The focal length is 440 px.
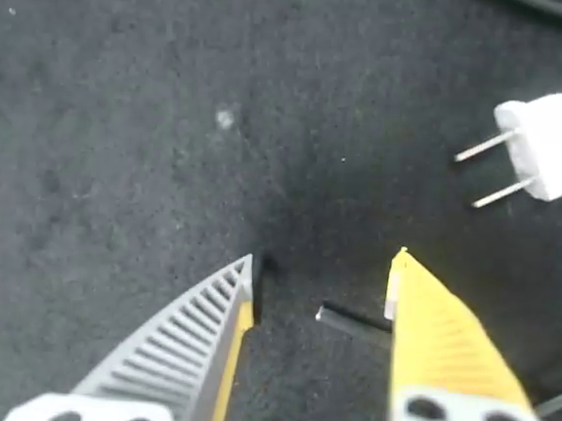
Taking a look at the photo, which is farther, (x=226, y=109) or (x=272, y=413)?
(x=272, y=413)

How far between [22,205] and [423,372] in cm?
10.9

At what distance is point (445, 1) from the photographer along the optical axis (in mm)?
102

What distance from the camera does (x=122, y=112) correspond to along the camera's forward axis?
113 mm

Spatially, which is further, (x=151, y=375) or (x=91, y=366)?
(x=91, y=366)

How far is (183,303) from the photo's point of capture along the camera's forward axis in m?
0.103

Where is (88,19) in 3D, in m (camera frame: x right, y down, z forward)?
(-0.046, -0.046, 0.106)

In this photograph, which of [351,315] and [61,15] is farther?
[351,315]

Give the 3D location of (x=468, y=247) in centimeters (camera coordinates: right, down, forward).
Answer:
(5.1, 1.0, 12.0)

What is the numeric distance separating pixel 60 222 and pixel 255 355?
0.068 m

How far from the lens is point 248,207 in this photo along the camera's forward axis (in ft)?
0.392

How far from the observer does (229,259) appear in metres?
0.124

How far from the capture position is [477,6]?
0.102m

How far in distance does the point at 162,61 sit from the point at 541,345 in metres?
0.130

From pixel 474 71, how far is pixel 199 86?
2.63 inches

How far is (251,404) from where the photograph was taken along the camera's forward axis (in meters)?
0.140

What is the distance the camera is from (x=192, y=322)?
0.319ft
